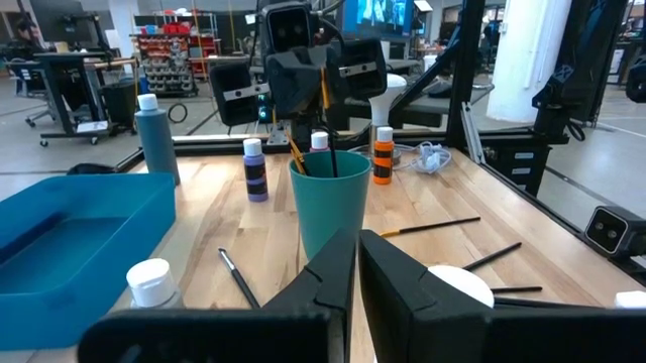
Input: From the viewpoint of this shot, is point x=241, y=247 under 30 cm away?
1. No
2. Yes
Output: 1.
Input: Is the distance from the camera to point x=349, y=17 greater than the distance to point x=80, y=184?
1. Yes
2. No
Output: 1.
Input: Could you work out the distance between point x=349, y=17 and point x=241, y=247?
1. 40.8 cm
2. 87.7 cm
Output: 2.
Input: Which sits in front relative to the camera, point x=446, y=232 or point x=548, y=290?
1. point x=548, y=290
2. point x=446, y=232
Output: 1.
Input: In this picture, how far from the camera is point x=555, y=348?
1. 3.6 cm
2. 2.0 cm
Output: 1.
